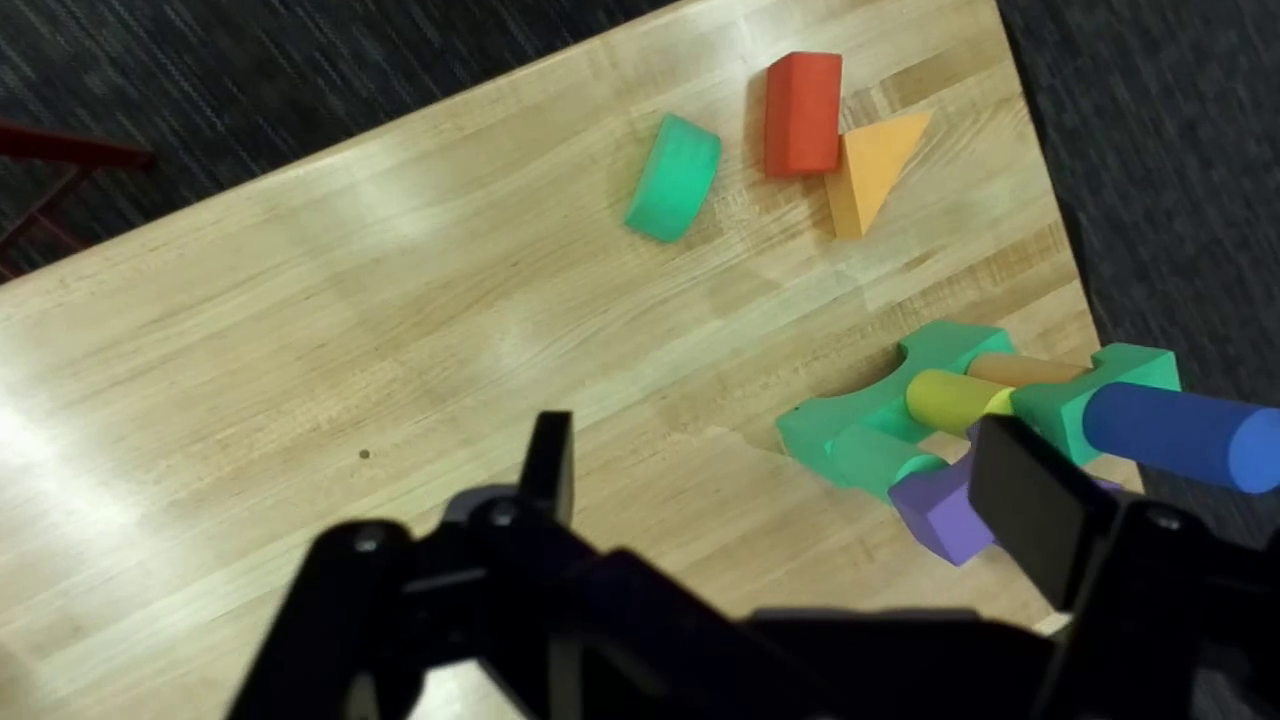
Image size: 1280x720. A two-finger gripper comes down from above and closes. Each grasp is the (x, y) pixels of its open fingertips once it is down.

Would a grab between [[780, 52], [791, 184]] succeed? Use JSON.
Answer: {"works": true}

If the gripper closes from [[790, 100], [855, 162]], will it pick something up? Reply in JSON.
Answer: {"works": false, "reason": "too_narrow"}

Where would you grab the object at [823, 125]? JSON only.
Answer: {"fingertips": [[798, 204], [844, 103]]}

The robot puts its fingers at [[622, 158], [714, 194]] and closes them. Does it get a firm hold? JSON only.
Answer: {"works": true}

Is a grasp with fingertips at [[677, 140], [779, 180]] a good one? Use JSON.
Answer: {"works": false, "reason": "finger_hits_object"}

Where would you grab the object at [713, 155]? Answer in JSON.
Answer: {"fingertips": [[618, 166], [716, 196]]}

